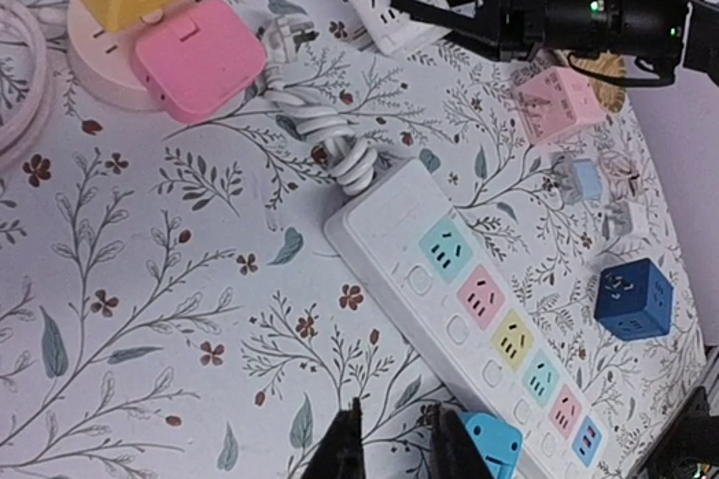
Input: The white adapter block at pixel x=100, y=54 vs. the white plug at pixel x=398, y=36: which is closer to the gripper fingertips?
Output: the white adapter block
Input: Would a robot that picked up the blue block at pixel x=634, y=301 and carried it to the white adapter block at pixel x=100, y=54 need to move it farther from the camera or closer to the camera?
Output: closer
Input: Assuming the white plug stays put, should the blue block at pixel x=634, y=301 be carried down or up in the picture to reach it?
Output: up
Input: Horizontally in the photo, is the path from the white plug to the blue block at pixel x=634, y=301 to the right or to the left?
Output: right
